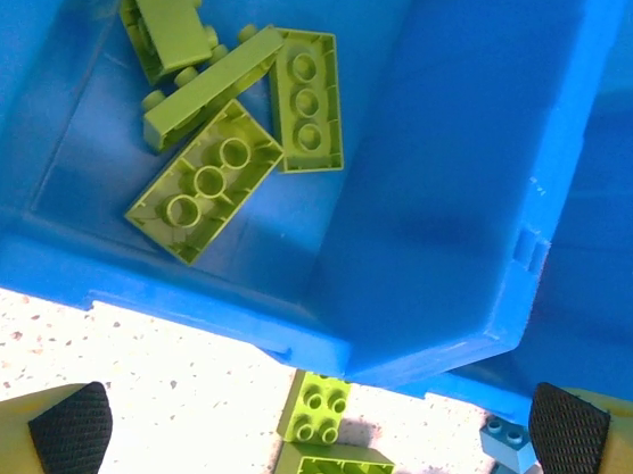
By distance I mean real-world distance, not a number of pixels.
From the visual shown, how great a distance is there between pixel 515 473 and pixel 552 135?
10.49 inches

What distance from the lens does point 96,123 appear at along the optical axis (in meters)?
0.18

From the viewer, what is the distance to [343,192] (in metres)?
0.23

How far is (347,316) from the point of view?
19.1cm

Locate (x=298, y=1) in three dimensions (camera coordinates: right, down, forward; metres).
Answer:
(-0.009, -0.115, 0.216)

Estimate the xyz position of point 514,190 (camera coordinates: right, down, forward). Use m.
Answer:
(0.065, -0.015, 0.147)

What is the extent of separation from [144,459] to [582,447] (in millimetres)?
186

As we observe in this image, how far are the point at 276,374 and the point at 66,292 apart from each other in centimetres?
12.5

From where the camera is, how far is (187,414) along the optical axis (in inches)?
8.12

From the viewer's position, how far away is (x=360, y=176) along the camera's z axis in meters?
0.22

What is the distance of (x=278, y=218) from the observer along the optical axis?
218 mm

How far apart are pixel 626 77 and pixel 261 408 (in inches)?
11.73

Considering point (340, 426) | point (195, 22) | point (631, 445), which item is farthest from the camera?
point (340, 426)

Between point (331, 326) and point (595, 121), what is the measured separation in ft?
0.79

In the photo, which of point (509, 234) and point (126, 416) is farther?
point (126, 416)

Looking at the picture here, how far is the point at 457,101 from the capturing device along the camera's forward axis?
184 mm

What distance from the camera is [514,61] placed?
16.6 cm

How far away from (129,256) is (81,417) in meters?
0.09

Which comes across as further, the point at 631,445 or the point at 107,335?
the point at 107,335

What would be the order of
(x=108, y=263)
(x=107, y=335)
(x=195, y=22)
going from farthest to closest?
(x=107, y=335)
(x=195, y=22)
(x=108, y=263)

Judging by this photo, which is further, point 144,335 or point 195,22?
point 144,335

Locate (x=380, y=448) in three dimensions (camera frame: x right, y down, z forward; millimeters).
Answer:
(39, 130, 268)

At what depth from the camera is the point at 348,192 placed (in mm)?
227
